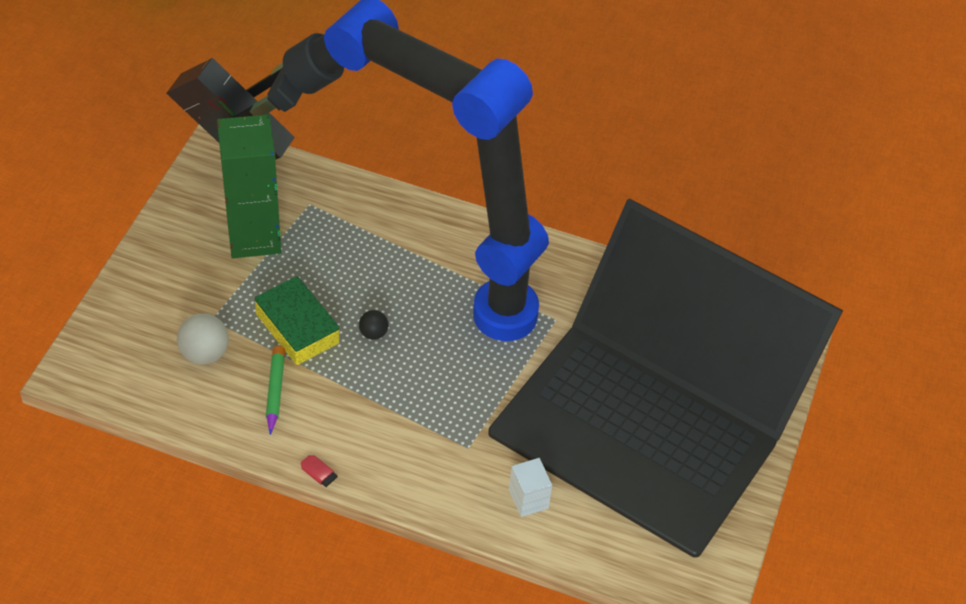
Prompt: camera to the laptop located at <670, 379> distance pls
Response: roughly 224 centimeters

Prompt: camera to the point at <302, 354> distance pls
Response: roughly 223 centimeters

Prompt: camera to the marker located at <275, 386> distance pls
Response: roughly 220 centimeters

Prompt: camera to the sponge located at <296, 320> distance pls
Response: roughly 224 centimeters

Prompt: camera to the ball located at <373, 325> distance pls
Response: roughly 225 centimeters

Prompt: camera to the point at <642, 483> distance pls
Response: roughly 214 centimeters

